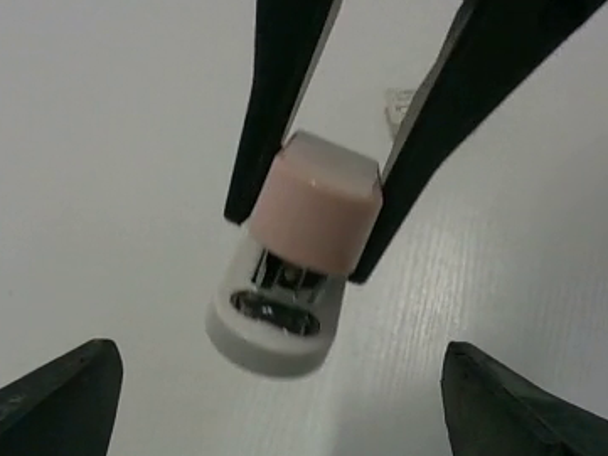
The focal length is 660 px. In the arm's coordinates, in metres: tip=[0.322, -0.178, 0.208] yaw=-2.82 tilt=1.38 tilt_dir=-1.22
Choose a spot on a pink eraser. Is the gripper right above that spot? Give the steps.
Pink eraser: at (319, 197)
Where the gripper would land: (276, 357)
Error right in the image: about 0.017 m
Error up in the image: about 0.009 m
Image right, in the arm's axes = (cos(yaw), sin(yaw)) = (cos(-2.82), sin(-2.82)) = (-0.949, -0.316)
Image up, in the arm's axes = (-sin(yaw), cos(yaw)) = (0.316, -0.949)
Move = error right * image right + error up * image up = 0.017 * (-0.949, -0.316) + 0.009 * (0.316, -0.949) = (-0.013, -0.014) m
Target = tip + move = (0.322, -0.178) + (-0.013, -0.014) = (0.309, -0.192) m
Length of the move = sqrt((-0.013)^2 + (-0.014)^2) = 0.019 m
Lined up (within 0.02 m)? 0.019 < 0.02, so yes
